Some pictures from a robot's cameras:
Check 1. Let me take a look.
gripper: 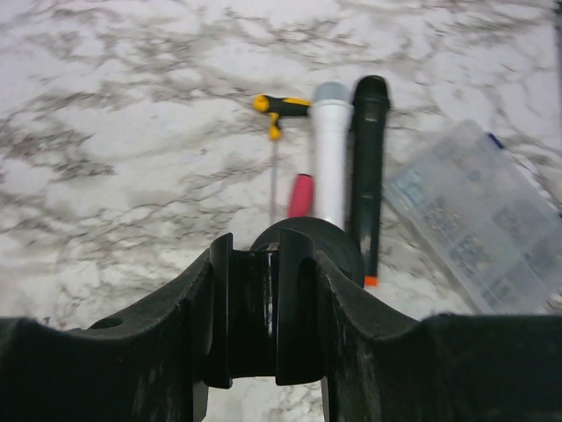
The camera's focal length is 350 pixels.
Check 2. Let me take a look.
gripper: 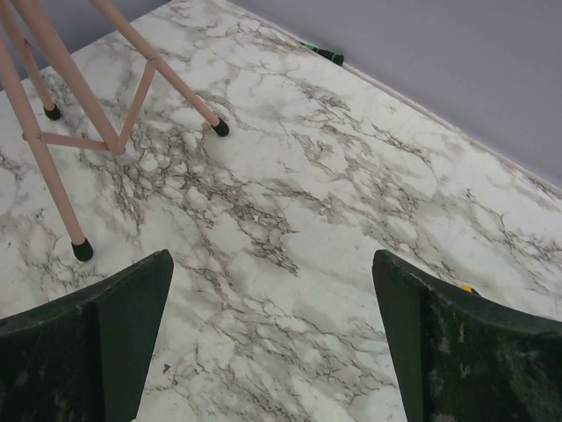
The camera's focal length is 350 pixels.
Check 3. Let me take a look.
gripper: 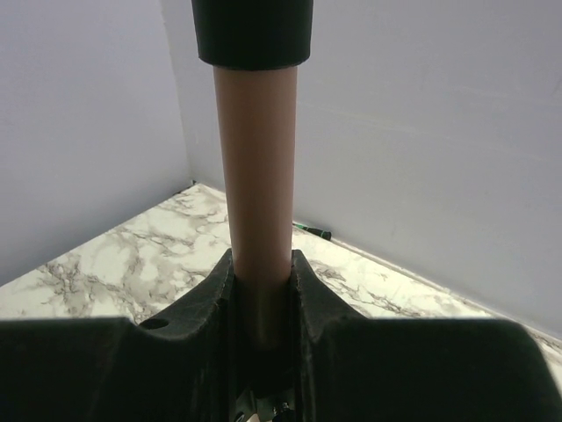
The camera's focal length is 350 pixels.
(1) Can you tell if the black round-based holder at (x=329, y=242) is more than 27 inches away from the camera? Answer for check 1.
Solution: Nope
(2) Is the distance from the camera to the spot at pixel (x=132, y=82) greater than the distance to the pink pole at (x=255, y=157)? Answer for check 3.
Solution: Yep
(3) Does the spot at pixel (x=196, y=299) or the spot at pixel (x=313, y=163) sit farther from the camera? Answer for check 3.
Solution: The spot at pixel (x=313, y=163)
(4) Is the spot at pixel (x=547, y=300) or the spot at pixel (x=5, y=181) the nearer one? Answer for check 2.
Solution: The spot at pixel (x=547, y=300)
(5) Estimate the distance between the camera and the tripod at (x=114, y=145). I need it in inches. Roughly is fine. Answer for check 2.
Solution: 17 inches
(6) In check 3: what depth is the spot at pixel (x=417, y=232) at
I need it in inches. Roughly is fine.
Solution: 22 inches
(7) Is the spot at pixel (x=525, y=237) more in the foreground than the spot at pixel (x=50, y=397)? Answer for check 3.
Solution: Nope
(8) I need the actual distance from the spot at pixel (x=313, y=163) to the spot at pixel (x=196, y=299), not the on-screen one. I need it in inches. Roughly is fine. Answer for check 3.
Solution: 22 inches
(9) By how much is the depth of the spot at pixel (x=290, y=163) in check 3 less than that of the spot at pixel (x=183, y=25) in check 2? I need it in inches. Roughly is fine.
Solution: 21 inches
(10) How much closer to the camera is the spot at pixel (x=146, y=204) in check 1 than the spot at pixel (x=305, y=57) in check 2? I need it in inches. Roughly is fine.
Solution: 8 inches
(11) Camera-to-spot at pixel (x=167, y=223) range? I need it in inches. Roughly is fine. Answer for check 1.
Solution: 15 inches
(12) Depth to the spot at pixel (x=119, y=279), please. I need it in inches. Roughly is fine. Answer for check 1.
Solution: 14 inches
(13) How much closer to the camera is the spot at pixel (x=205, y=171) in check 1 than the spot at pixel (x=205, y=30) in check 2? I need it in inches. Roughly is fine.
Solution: 9 inches
